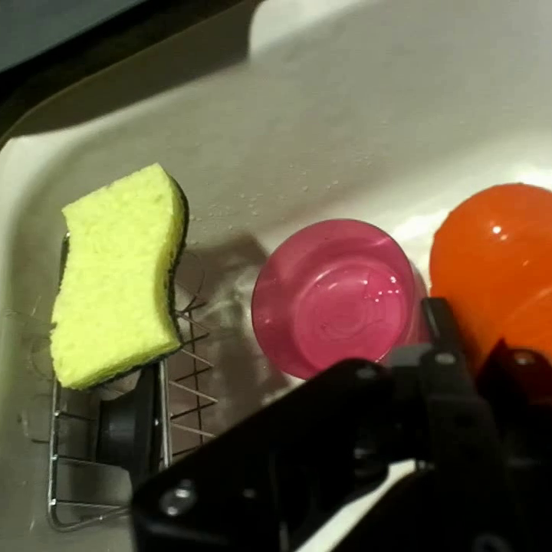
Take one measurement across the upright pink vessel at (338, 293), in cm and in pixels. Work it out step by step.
Actual span ≈ 12.3 cm
Opposite edges: (252, 317), (417, 272)
Apparent span = √((417 - 252)² + (317 - 272)²) = 171 px
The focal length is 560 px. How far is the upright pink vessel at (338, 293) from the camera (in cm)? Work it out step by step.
Depth = focal length · actual span / apparent span = 560 · 12.3 / 171 = 40.3 cm
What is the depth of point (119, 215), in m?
0.32
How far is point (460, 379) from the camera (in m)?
0.12
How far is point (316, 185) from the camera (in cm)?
42.8
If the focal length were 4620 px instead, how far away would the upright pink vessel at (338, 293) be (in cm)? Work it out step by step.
Depth = focal length · actual span / apparent span = 4620 · 12.3 / 171 = 332.3 cm
